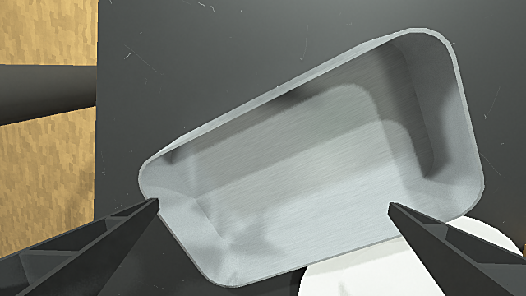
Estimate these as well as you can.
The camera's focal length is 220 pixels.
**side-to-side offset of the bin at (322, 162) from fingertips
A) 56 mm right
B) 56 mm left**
A

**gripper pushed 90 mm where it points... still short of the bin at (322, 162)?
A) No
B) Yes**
B

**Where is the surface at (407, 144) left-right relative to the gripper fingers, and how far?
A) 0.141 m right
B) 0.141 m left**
A

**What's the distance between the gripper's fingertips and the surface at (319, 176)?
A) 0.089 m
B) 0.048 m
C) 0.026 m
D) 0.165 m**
D

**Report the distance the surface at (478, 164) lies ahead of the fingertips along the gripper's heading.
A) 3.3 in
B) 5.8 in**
A

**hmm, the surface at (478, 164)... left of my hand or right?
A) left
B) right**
B

